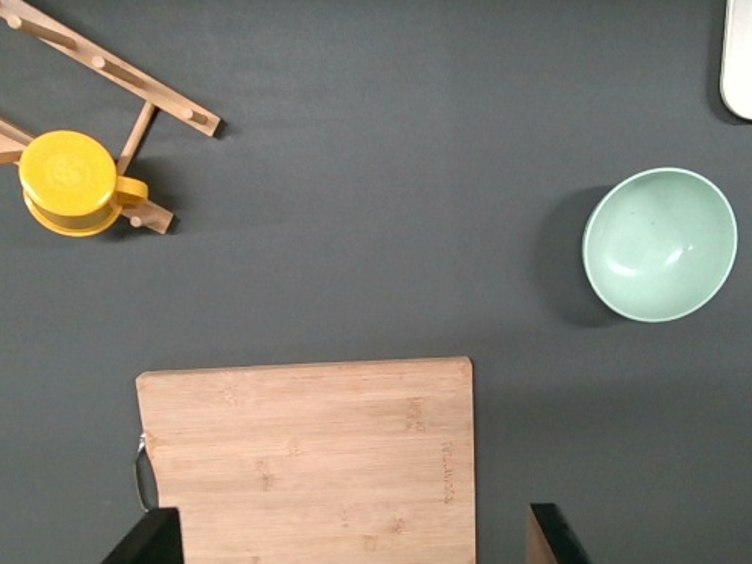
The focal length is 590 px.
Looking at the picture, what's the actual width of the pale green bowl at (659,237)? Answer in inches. The pale green bowl at (659,237) has a width of 5.3 in.
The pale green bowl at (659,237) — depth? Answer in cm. The pale green bowl at (659,237) sits 55.2 cm from the camera.
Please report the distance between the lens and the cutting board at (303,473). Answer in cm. The depth of the cutting board at (303,473) is 60.1 cm.
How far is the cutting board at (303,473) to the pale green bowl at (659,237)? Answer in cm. The cutting board at (303,473) and the pale green bowl at (659,237) are 41.5 cm apart.
